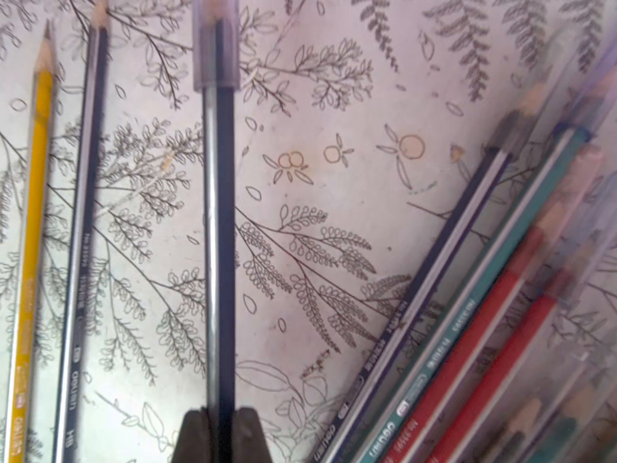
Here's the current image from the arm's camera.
**Question:** What's the distance from my viewpoint to pixel <473, 27> in cm? Reply in plain English.
**Answer:** Pixel <473, 27> is at a depth of 15.2 centimetres.

**Question:** the depth at pixel <252, 160> in cm? Reply in plain English.
**Answer:** Pixel <252, 160> is at a depth of 13.8 centimetres.

**Question:** How far is it from pixel <117, 112> over to pixel <66, 28> in cm? Reply in plain English.
**Answer:** The direct distance between pixel <117, 112> and pixel <66, 28> works out to 3.6 centimetres.

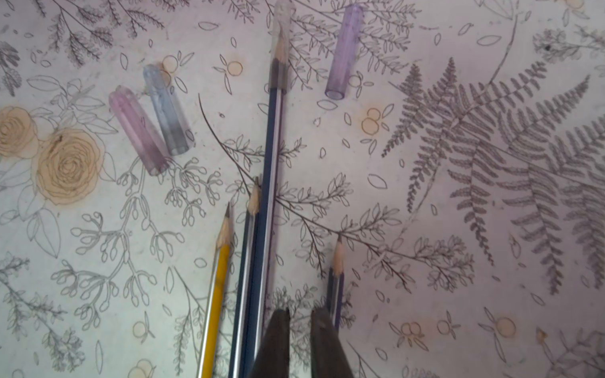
**Question:** What's the distance from my viewpoint to pixel <48, 254> in cm? Reply in plain English.
**Answer:** Pixel <48, 254> is at a depth of 13.8 centimetres.

**Question:** the depth at pixel <480, 194> in cm? Reply in plain English.
**Answer:** Pixel <480, 194> is at a depth of 13.3 centimetres.

**Question:** How far is it from pixel <380, 222> over to pixel <480, 194> in cm? Reply in plain English.
**Answer:** The direct distance between pixel <380, 222> and pixel <480, 194> works out to 5.0 centimetres.

